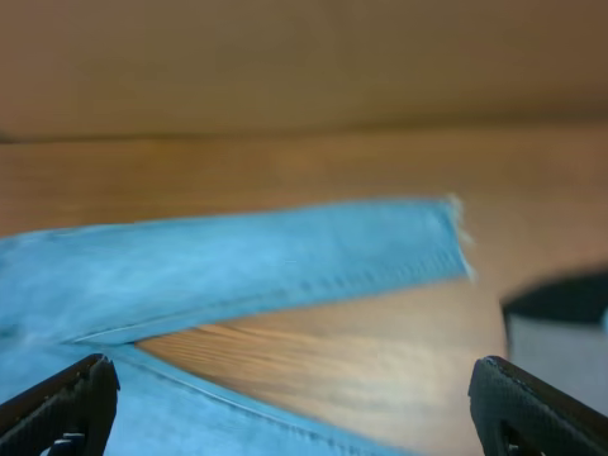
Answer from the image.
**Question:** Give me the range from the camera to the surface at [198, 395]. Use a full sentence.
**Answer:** The surface at [198, 395] lies at roughly 579 millimeters from the camera.

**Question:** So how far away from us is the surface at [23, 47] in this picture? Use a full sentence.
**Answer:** The surface at [23, 47] has a depth from the camera of 650 millimeters.

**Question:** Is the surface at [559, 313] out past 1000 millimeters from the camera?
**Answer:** No.

